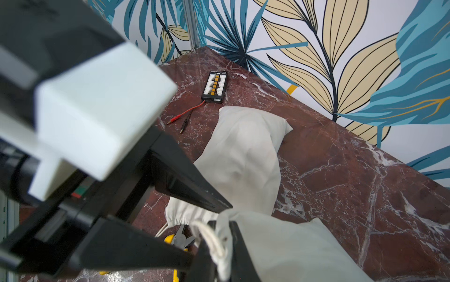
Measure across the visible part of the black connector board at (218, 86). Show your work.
Physical size ≈ 7.0 cm
Edge pixels: (205, 85), (226, 88)
Size in the image = √((226 - 205)² + (88 - 85)²) = 21 px
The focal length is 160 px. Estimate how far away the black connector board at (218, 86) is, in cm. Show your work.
Distance = focal length × physical size / size in the image = 160 × 7.0 / 21 = 53.3 cm
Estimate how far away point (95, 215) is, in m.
0.081
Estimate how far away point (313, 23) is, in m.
0.371
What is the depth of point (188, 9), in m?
0.664
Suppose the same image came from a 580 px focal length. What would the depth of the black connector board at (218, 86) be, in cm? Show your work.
Distance = focal length × physical size / size in the image = 580 × 7.0 / 21 = 193.3 cm
